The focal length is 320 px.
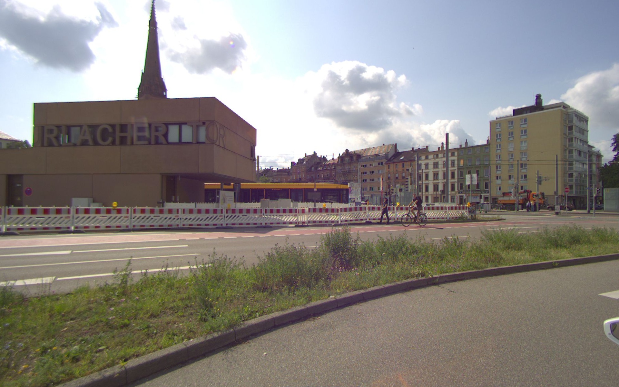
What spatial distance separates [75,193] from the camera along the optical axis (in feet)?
69.2

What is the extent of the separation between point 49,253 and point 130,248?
1.73 meters

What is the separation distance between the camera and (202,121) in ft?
66.6

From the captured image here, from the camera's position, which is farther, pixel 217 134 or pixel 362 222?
pixel 217 134

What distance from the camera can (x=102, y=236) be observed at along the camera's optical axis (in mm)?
10609

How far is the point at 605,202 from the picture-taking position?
59094 mm

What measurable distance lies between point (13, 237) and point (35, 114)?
1594 centimetres

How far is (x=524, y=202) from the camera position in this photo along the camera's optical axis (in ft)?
187

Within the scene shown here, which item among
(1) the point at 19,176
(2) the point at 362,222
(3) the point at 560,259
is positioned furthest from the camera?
(1) the point at 19,176

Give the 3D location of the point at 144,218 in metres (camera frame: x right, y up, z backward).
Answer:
(-9.86, -1.27, -18.72)

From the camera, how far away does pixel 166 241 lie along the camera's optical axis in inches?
395

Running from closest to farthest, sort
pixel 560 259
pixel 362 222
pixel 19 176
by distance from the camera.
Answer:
pixel 560 259, pixel 362 222, pixel 19 176

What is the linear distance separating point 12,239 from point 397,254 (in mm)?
11230

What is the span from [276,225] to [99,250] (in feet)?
29.2

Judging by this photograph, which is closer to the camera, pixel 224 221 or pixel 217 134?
pixel 224 221

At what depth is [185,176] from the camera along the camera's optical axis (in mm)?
23723

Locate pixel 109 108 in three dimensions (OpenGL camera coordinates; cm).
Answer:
(-1329, 552, -2081)

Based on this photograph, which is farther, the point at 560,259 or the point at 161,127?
the point at 161,127

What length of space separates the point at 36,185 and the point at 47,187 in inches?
31.8

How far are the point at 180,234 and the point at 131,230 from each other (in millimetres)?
2715

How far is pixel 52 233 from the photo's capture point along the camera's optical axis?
11430 millimetres

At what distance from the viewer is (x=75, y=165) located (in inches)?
830

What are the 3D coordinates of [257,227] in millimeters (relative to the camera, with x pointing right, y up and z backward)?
(-2618, -1454, -15287)
